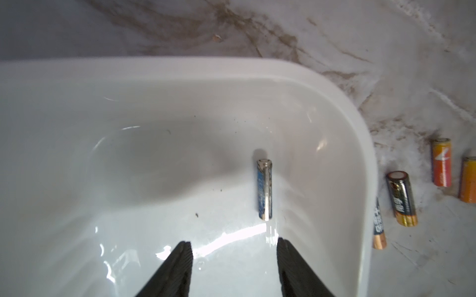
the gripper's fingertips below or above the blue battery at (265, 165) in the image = below
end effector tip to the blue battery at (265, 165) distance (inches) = 2
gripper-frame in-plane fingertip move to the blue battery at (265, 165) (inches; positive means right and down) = 1, -1
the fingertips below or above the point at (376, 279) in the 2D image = above
